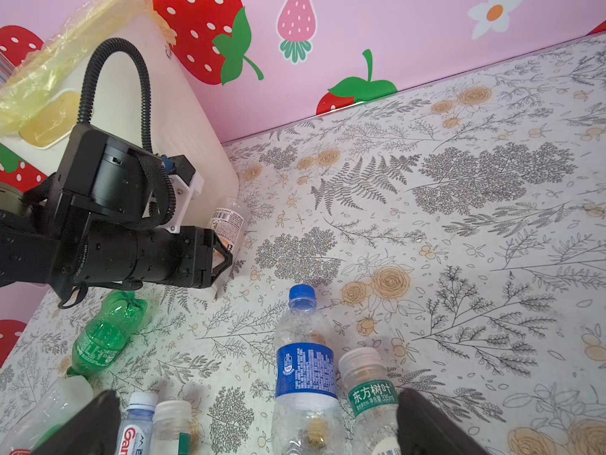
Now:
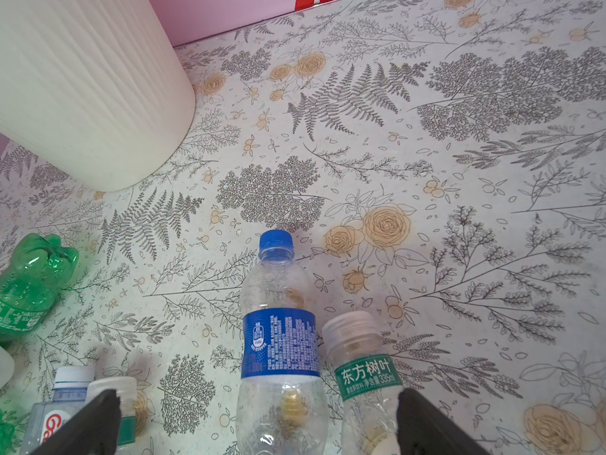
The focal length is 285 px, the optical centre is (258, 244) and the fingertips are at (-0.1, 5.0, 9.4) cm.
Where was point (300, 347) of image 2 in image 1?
[319, 373]
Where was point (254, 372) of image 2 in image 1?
[284, 391]
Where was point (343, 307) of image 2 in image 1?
[357, 346]
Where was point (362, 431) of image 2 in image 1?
[367, 437]
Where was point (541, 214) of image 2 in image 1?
[514, 271]
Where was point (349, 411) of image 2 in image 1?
[358, 424]
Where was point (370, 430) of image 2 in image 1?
[373, 434]
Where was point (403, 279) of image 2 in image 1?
[405, 324]
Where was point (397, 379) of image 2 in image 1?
[396, 399]
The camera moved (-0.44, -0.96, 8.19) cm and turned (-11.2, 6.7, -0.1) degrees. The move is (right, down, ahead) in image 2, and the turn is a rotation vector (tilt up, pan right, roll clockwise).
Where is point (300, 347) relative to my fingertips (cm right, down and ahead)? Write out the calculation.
In image 1: (319, 373)
Lens distortion: small, but non-square pixels can throw off triangulation
Depth ≈ 19.4 cm
Right of the camera ≈ 2.8 cm
Down from the camera ≈ 6.6 cm
Offset = (right, down, depth) - fingertips = (2.8, 6.6, 19.4) - (-0.1, 5.0, 9.4) = (2.9, 1.6, 10.0) cm
Between the fingers? no
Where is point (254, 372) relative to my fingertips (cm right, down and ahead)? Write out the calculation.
In image 1: (284, 391)
Lens distortion: small, but non-square pixels can throw off triangulation
Depth ≈ 19.1 cm
Right of the camera ≈ -0.3 cm
Down from the camera ≈ 8.0 cm
Offset = (right, down, depth) - fingertips = (-0.3, 8.0, 19.1) - (-0.1, 5.0, 9.4) = (-0.2, 3.0, 9.7) cm
Between the fingers? no
